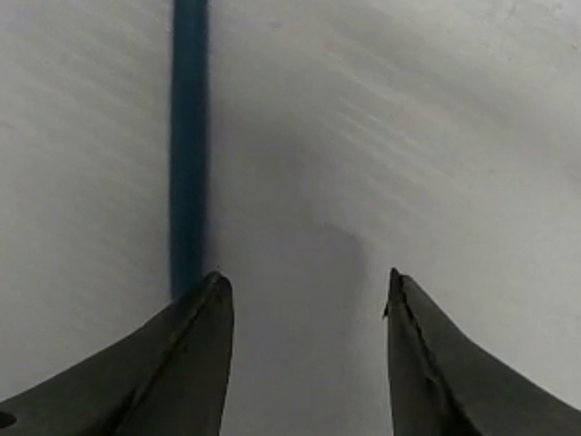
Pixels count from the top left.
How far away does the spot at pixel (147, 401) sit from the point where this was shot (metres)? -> 0.086 metres
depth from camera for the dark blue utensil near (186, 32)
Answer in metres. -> 0.153 metres
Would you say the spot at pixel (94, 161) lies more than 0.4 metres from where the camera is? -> nope
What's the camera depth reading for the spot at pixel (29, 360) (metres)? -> 0.185 metres
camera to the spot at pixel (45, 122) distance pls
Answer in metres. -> 0.163 metres
